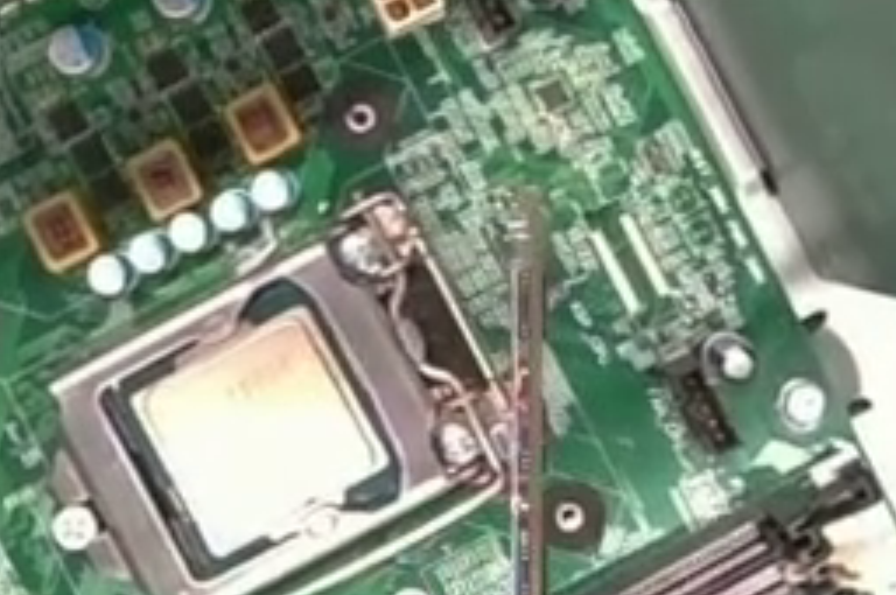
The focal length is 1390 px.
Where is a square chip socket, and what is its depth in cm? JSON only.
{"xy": [246, 446], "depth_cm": 22.4}
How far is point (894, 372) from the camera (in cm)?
24.6
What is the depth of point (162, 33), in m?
0.231
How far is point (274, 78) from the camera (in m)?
0.231
